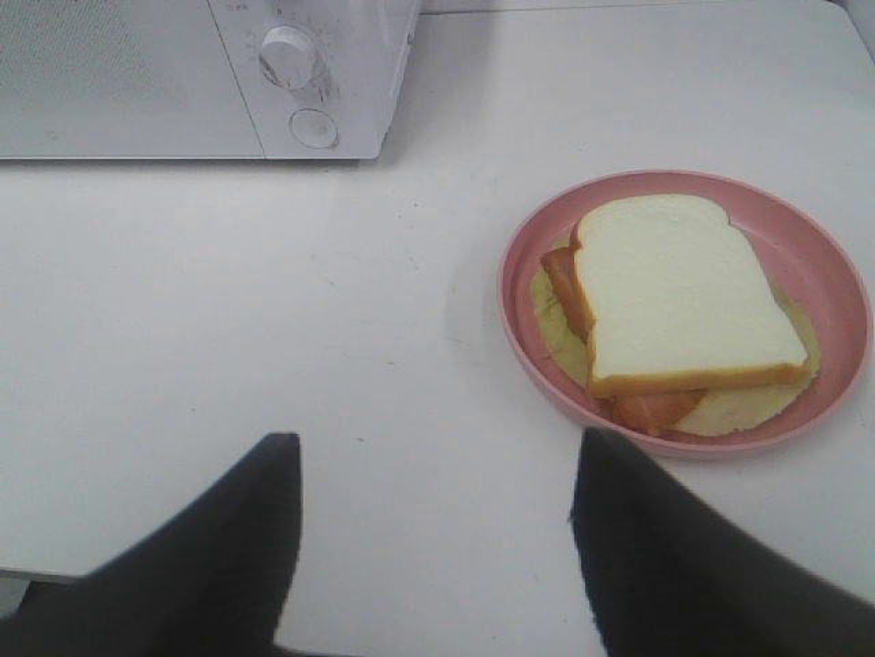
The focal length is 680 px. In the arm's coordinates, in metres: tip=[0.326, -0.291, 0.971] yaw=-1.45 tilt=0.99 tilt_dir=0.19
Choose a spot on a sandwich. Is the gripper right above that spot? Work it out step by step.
Sandwich: pixel (676, 308)
Spot straight below the gripper: below the image
Error right in the image ≈ 0.116 m
Error up in the image ≈ 0.167 m
Image right, in the arm's axes = (cos(yaw), sin(yaw)) = (cos(-1.45), sin(-1.45)) = (0.121, -0.993)
Image up, in the arm's axes = (-sin(yaw), cos(yaw)) = (0.993, 0.121)
Move = error right × image right + error up × image up = 0.116 × (0.121, -0.993) + 0.167 × (0.993, 0.121) = (0.180, -0.095) m
New position = tip + move = (0.326, -0.291) + (0.180, -0.095) = (0.506, -0.386) m
Distance to move = √(0.180² + (-0.095)²) = 0.204 m
Lined up (within 0.02 m)? 0.204 ≥ 0.02, so no
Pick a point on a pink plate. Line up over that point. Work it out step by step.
Pink plate: pixel (527, 294)
Spot straight below the gripper: below the image
Error right in the image ≈ 0.040 m
Error up in the image ≈ 0.208 m
Image right, in the arm's axes = (cos(yaw), sin(yaw)) = (cos(-1.45), sin(-1.45)) = (0.121, -0.993)
Image up, in the arm's axes = (-sin(yaw), cos(yaw)) = (0.993, 0.121)
Move = error right × image right + error up × image up = 0.040 × (0.121, -0.993) + 0.208 × (0.993, 0.121) = (0.211, -0.015) m
New position = tip + move = (0.326, -0.291) + (0.211, -0.015) = (0.537, -0.306) m
Distance to move = √(0.211² + (-0.015)²) = 0.212 m
Lined up before the move (within 0.02 m)? 0.212 ≥ 0.02, so no
